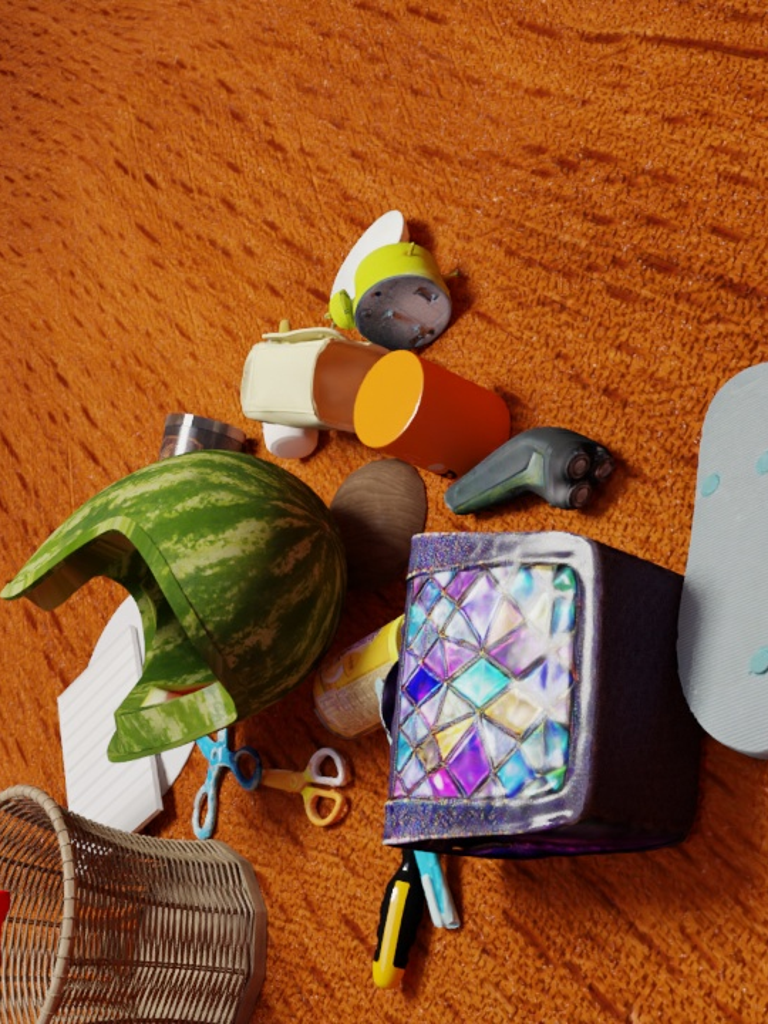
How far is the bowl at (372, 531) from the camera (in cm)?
109.0
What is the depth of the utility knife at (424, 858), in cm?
92.5
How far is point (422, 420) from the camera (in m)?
0.982
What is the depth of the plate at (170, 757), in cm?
130.6
